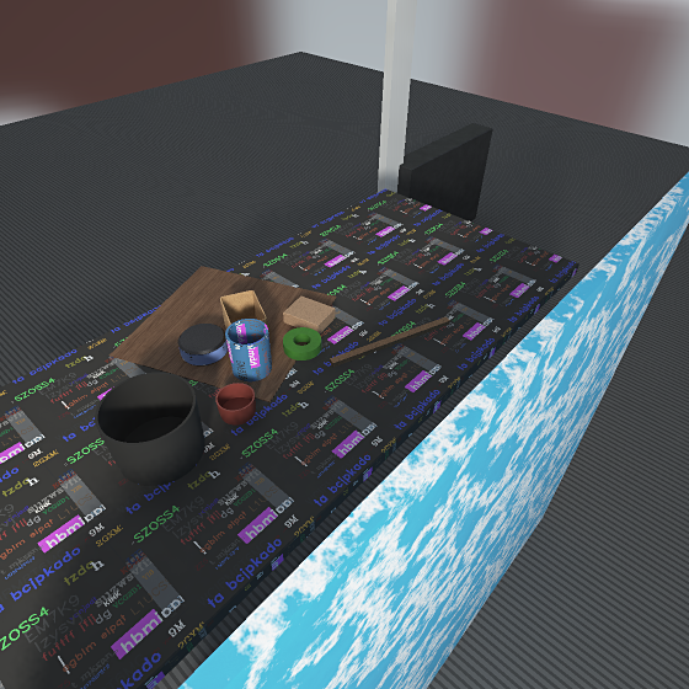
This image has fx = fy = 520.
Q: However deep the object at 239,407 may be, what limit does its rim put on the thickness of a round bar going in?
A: About 6cm
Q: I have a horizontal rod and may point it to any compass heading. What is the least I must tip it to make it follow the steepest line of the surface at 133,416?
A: About 87 degrees
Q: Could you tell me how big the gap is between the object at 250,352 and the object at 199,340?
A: About 2cm
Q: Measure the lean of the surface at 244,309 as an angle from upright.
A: About 0 degrees
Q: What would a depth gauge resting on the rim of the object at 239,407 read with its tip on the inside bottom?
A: About 3cm
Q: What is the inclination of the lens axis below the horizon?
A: About 42 degrees
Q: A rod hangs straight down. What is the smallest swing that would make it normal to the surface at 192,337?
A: About 0 degrees
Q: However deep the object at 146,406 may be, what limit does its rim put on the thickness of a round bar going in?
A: About 13cm
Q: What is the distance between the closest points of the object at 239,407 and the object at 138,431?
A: About 3cm
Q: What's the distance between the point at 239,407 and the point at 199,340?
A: About 16cm
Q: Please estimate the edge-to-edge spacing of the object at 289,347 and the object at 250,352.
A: About 3cm
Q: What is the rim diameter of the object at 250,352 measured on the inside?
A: About 6cm
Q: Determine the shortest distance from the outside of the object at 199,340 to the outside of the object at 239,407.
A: About 9cm
